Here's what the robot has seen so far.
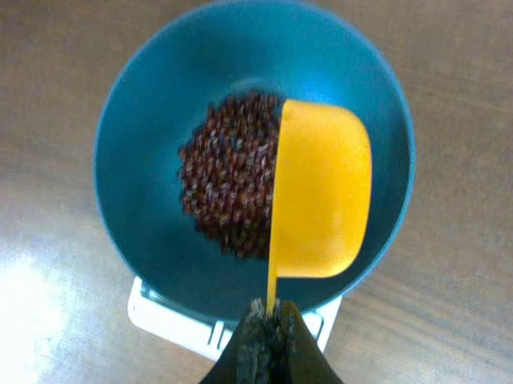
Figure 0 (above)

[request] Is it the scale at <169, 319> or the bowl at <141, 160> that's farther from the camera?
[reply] scale
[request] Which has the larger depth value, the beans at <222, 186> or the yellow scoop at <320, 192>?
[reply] beans
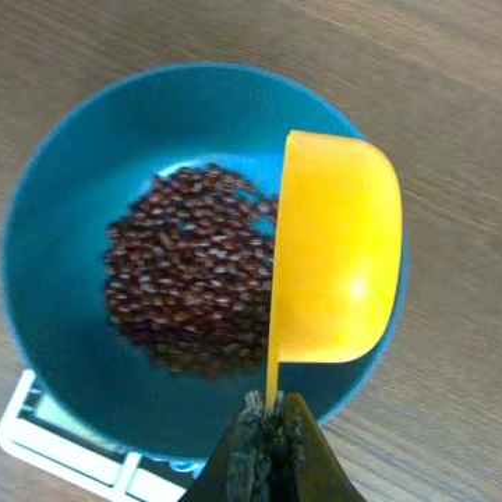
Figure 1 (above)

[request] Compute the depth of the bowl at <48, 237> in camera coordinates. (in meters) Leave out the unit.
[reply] 0.208
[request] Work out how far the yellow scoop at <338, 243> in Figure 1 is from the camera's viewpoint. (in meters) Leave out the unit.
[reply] 0.096
